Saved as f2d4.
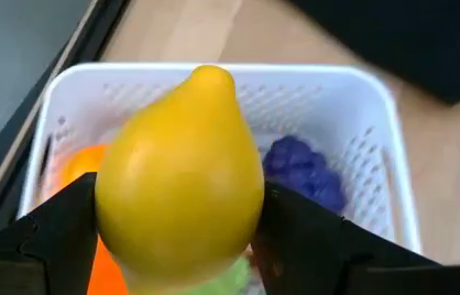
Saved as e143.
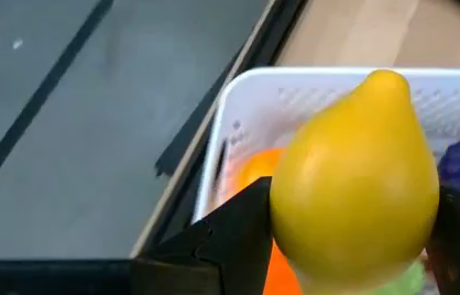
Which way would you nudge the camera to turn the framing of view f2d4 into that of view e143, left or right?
left
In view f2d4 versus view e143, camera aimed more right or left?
right
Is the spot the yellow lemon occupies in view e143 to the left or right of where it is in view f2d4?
right
